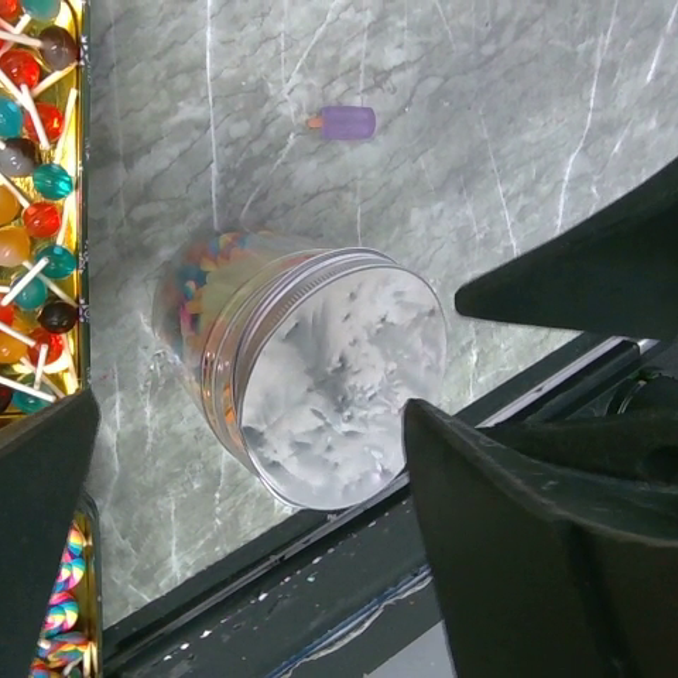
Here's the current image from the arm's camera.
Is the jar positioned to the left or right of the gripper in this frame?
Answer:
right
Should the jaws be shifted right to match up with the lid?
Answer:
Yes
how far forward must the claw go to be level with the lid
[m] Just the number.
Answer:
0.029
What's the approach distance from the fingertips to the jar (m)? Just the number.
Answer:
0.023
